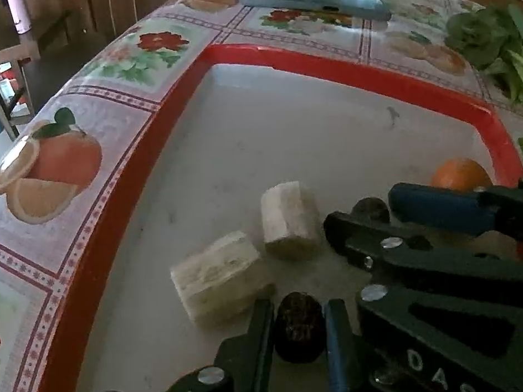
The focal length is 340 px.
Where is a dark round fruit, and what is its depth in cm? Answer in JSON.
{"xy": [301, 329], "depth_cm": 11.0}
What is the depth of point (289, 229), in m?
0.13
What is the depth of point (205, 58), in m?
0.19
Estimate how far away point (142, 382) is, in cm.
10.9
